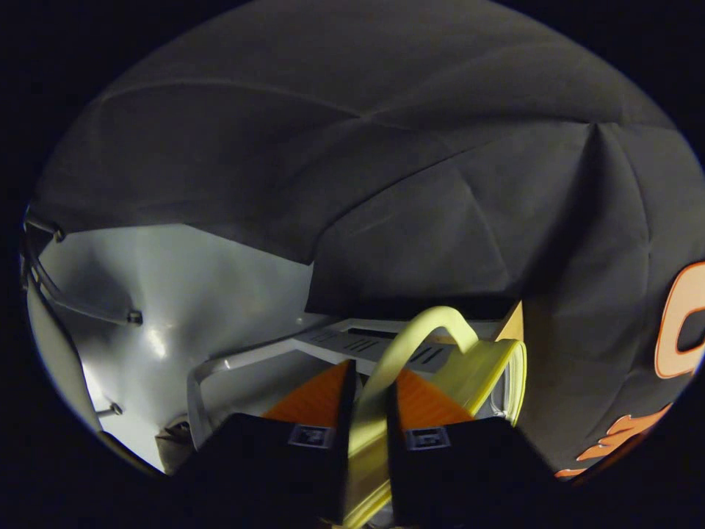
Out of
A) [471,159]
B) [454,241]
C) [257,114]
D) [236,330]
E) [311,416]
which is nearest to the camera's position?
[311,416]

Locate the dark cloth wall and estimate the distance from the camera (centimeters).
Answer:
(342, 162), 41.0 centimeters

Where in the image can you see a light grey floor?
[181, 294]

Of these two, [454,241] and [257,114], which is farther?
[454,241]

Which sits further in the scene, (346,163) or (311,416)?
(346,163)

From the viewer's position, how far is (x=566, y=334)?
1.246 ft

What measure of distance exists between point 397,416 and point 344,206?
0.587 m

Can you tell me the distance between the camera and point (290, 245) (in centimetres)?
81.7

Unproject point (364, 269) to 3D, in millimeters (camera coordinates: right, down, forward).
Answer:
(38, 17, 747)

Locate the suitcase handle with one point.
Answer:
(415, 335)

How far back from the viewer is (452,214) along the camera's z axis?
50.2 cm

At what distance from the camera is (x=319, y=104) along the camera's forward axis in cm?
24.1

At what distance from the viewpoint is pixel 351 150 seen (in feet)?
1.227

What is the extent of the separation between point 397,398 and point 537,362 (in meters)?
0.666

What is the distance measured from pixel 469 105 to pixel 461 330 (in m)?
0.343

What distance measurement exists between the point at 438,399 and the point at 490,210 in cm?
49.2

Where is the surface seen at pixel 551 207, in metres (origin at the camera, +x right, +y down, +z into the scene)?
(0.410, -0.140, 0.344)

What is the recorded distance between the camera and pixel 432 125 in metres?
0.303

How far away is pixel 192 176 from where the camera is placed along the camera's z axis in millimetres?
355

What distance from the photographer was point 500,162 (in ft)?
1.150
